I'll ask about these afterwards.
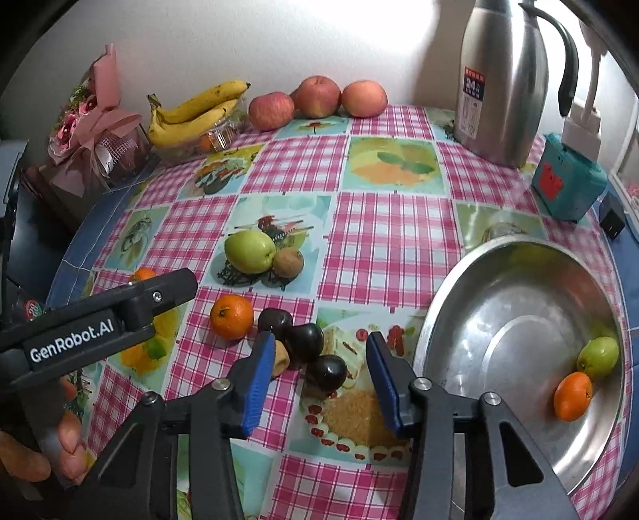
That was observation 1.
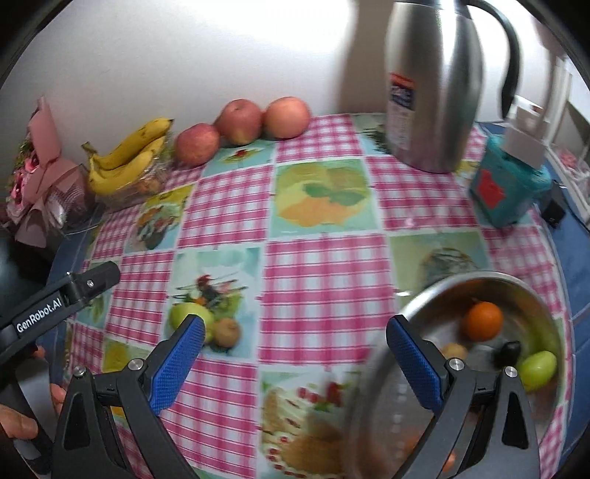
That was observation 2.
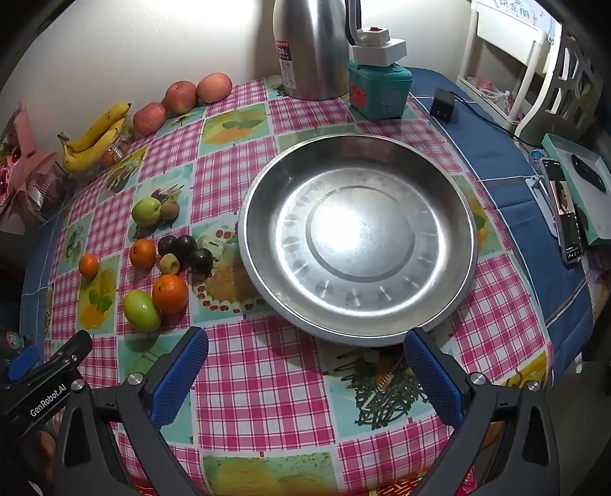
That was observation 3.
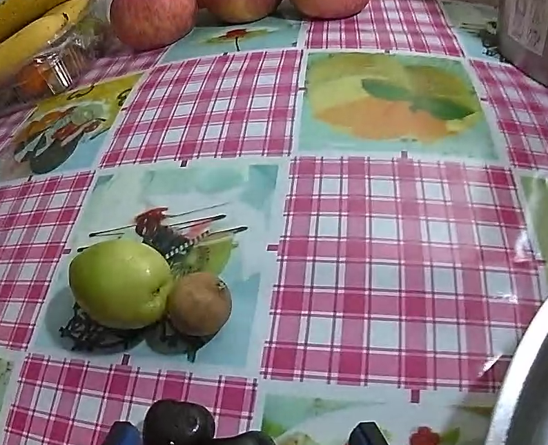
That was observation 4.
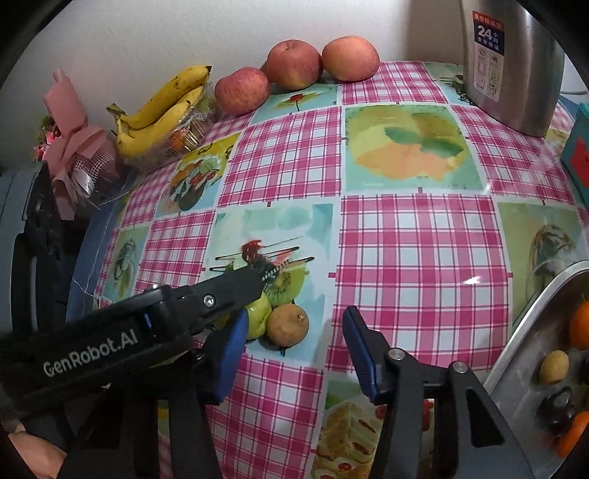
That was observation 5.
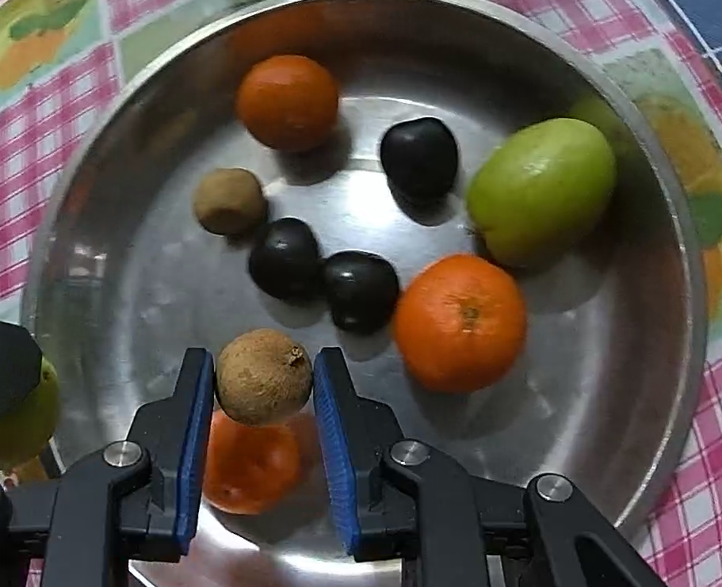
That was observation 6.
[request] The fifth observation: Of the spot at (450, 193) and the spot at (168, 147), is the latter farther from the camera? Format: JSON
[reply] {"value": true}
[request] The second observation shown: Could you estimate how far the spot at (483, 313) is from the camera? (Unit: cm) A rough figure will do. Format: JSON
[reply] {"value_cm": 13}
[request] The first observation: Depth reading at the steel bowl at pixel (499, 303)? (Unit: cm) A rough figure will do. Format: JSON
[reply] {"value_cm": 16}
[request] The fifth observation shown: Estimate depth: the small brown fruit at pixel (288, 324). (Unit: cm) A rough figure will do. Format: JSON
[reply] {"value_cm": 13}
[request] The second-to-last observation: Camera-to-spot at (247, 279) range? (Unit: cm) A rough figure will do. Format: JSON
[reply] {"value_cm": 12}
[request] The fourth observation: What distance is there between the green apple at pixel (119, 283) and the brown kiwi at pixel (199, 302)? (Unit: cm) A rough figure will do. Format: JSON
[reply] {"value_cm": 3}
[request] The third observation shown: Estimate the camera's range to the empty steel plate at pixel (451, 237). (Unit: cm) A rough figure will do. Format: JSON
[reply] {"value_cm": 21}
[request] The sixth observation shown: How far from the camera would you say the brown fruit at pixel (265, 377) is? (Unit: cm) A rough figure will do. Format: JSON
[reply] {"value_cm": 12}
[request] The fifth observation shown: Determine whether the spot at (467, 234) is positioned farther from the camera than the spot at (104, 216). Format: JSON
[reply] {"value": false}
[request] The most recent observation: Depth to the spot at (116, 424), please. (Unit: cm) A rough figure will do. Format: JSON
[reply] {"value_cm": 17}
